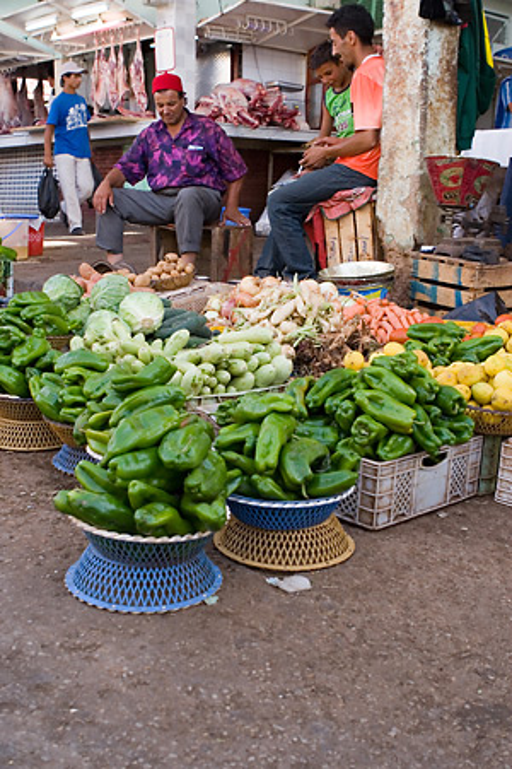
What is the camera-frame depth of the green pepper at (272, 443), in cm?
296.1
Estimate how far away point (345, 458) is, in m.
3.117
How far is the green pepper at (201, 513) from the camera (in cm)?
261.1
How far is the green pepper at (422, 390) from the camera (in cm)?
356.8
